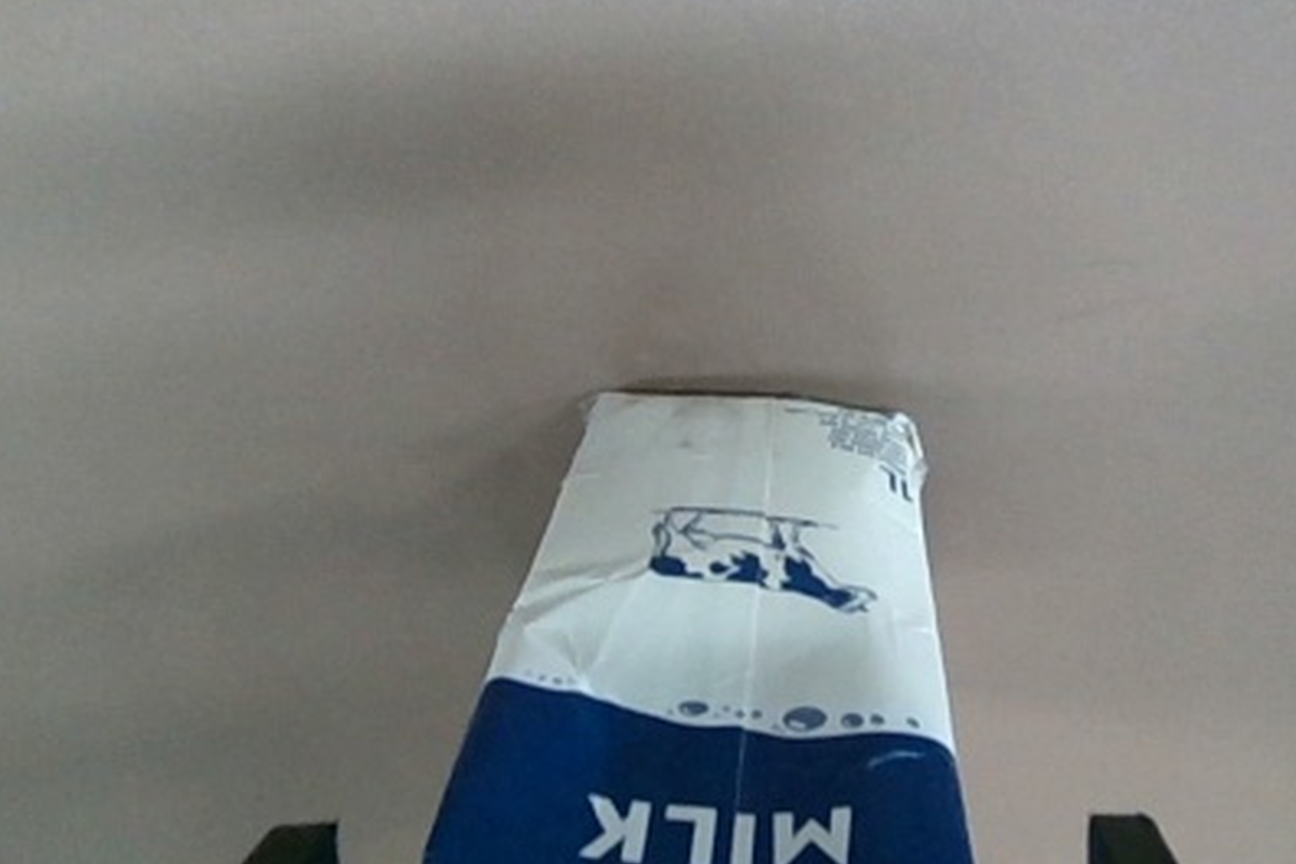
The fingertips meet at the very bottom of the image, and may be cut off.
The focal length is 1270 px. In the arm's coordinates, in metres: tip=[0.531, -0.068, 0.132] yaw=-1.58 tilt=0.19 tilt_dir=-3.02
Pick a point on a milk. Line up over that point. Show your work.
Milk: pixel (728, 803)
Spot straight below the gripper: (718, 792)
Gap right in the image ~ 0.001 m
Gap up in the image ~ -0.002 m
Image right, in the arm's axes = (cos(yaw), sin(yaw)) = (cos(-1.58), sin(-1.58)) = (-0.009, -1.000)
Image up, in the arm's axes = (-sin(yaw), cos(yaw)) = (1.000, -0.009)
Move = gap right * image right + gap up * image up = 0.001 * (-0.009, -1.000) + (-0.002) * (1.000, -0.009) = (-0.002, -0.001) m
Target = tip + move = (0.531, -0.068) + (-0.002, -0.001) = (0.529, -0.069) m
Length of the move = sqrt((-0.002)**2 + (-0.001)**2) = 0.002 m
Lined up before moving (within 0.02 m)? 0.002 < 0.02, so yes
